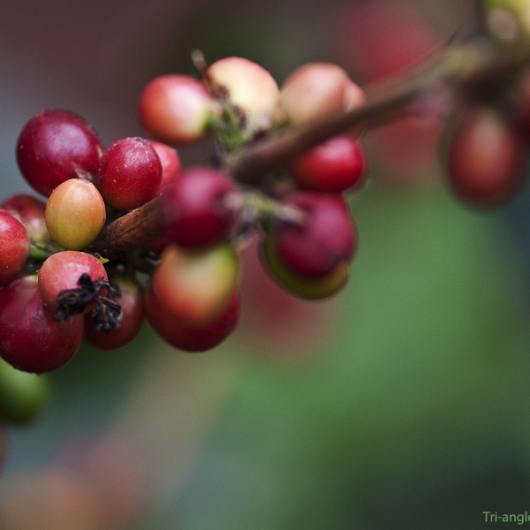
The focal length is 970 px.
### How much is the width of the red coffee cherry near (485,158)? Round it.
1 cm

